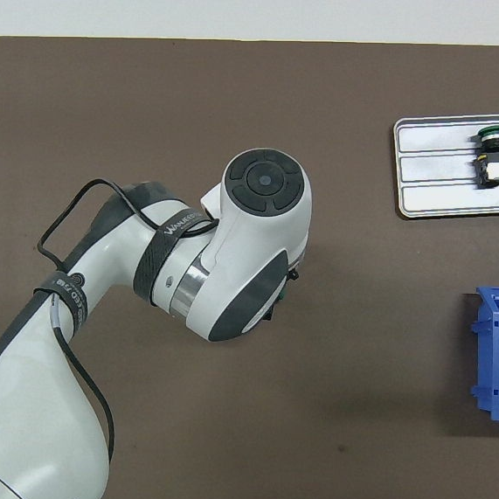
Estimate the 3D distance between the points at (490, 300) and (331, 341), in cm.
22.0
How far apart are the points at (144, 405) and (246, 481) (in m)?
0.177
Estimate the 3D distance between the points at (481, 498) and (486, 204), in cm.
41.7
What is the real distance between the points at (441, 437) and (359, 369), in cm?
14.9
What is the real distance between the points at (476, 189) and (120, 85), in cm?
54.4
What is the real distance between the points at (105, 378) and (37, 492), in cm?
44.9
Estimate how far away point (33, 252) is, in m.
0.857
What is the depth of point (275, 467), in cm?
83.7
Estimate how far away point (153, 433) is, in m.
0.840
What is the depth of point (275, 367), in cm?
84.5
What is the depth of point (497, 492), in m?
0.835
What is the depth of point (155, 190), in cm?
55.7
